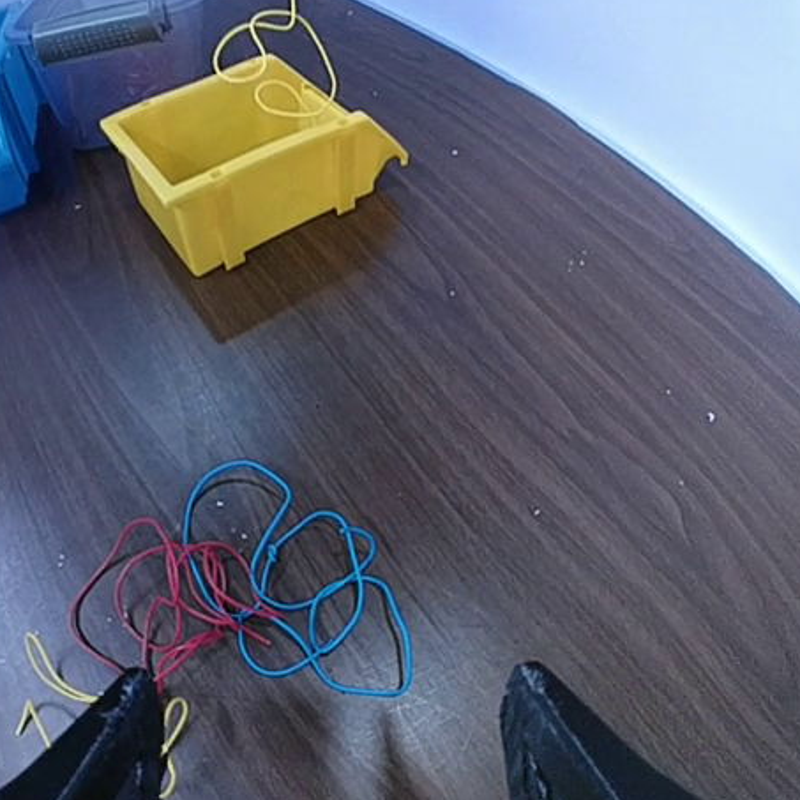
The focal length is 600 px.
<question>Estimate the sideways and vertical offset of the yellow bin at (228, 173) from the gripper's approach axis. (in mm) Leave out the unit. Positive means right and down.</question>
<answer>-57, -65</answer>
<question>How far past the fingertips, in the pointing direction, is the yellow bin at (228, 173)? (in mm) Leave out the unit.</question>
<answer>282</answer>
